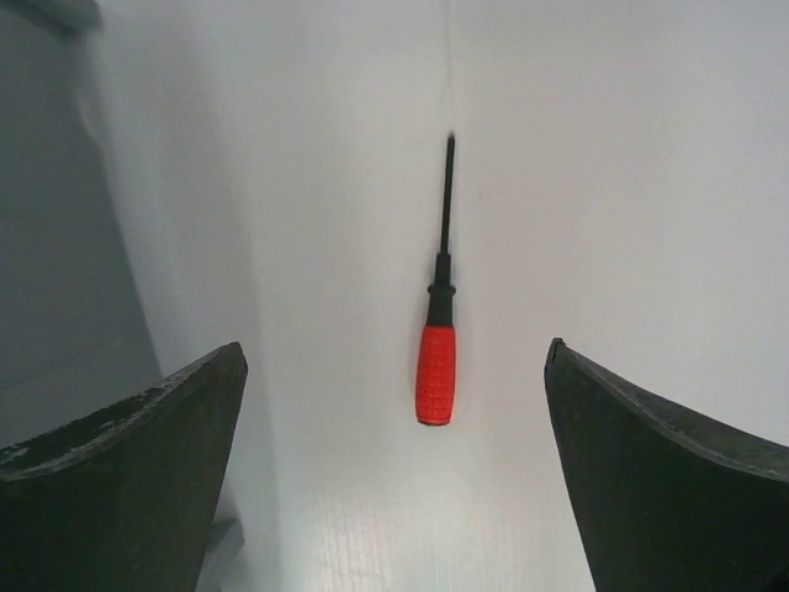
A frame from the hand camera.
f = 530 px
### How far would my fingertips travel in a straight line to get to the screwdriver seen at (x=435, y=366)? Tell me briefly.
About 6.0 inches straight-line.

